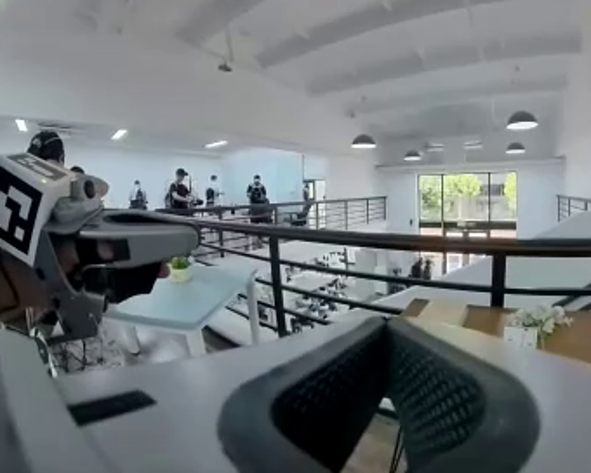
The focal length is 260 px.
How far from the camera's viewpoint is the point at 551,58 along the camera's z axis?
2326 mm

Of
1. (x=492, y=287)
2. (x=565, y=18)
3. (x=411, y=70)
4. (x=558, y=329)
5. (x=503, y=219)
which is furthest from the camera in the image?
(x=503, y=219)

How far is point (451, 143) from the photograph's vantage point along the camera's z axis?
5.253m

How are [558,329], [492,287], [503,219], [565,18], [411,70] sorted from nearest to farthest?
1. [558,329]
2. [492,287]
3. [565,18]
4. [411,70]
5. [503,219]

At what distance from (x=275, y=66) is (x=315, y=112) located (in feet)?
4.681

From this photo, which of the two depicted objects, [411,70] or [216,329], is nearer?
[216,329]

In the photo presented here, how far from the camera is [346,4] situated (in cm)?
266.7

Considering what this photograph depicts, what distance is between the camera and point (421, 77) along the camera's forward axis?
411.1 cm

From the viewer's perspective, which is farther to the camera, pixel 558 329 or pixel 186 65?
pixel 186 65

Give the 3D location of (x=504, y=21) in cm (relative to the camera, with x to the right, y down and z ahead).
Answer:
(269.0, -299.1, 208.4)

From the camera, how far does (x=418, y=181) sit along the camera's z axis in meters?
5.933

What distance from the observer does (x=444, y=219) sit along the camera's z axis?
596.3cm

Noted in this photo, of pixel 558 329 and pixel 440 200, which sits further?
pixel 440 200

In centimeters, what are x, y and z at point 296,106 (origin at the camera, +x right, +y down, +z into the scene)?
(-10.8, -269.6, 528.9)

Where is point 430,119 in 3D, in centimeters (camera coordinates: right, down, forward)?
(320.8, -289.9, 547.9)

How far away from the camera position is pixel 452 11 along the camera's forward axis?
7.013 feet

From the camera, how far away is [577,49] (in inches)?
70.97

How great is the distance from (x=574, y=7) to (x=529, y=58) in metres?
1.223

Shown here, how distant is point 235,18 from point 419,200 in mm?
5607

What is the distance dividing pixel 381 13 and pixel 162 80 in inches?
135.78

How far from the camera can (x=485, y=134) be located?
476.0cm

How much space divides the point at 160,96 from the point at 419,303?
452.1 cm

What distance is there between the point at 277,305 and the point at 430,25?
4093 mm
